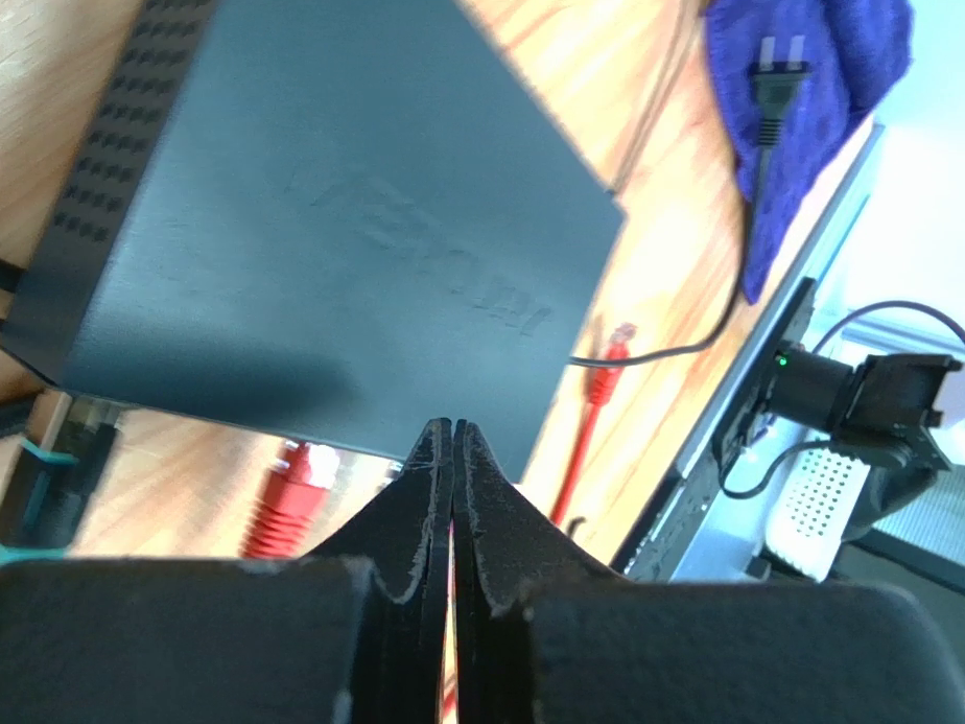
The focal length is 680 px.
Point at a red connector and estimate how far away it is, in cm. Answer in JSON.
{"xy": [288, 497], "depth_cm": 15.7}
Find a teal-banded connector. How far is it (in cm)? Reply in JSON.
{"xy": [50, 470], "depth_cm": 11.0}
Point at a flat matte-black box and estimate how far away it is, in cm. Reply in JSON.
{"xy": [329, 238], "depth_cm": 13.4}
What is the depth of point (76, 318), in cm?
10.1
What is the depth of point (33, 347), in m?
0.106
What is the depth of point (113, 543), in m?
0.153
